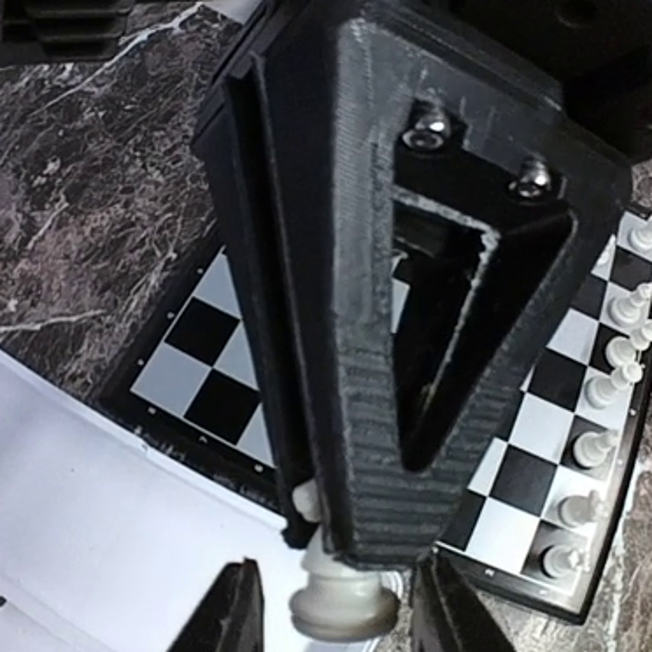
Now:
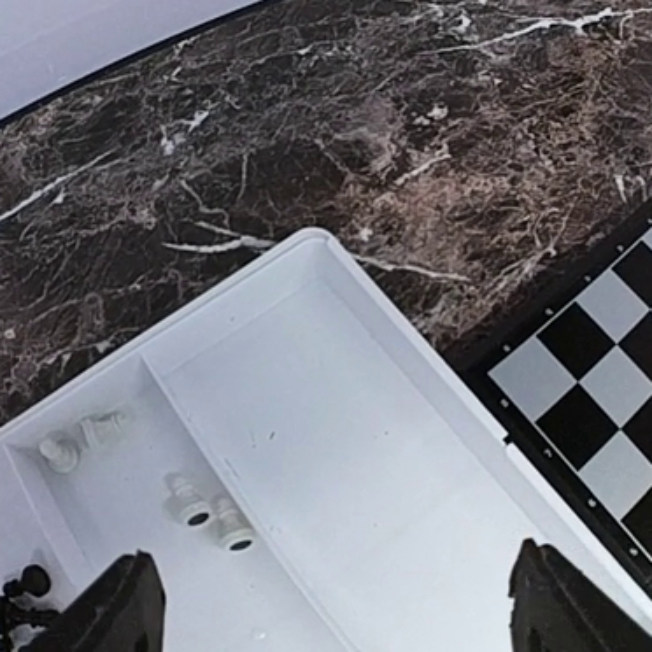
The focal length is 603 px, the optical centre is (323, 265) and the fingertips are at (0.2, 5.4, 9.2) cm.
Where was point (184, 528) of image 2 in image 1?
out of view
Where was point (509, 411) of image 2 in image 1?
[158, 415]
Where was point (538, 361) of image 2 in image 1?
[172, 363]
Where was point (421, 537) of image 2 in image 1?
[130, 546]
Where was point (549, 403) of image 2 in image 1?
[191, 396]
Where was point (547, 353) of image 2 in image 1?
[178, 352]
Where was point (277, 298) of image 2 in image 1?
out of view
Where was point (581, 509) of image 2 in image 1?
[250, 478]
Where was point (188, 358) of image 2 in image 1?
out of view
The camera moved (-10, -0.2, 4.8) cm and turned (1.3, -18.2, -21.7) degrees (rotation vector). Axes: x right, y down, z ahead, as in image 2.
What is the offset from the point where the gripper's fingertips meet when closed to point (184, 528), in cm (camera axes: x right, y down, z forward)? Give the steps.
Same point in image 1: out of view, so can't triangulate
Depth by eye: about 25.3 cm
Right of the camera: about -6.4 cm
Down from the camera: about 12.0 cm
From the fingertips = (right, down, depth) - fingertips = (-6.4, 12.0, 25.3) - (0.2, 5.4, 9.2) = (-6.6, 6.6, 16.1) cm
Between the fingers? no
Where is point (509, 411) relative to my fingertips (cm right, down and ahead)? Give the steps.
Same point in image 1: (158, 415)
Lens distortion: too large to triangulate
Depth by eye: about 26.5 cm
Right of the camera: about 8.6 cm
Down from the camera: about 6.7 cm
From the fingertips = (right, down, depth) - fingertips = (8.6, 6.7, 26.5) - (0.2, 5.4, 9.2) = (8.4, 1.3, 17.3) cm
Between the fingers? no
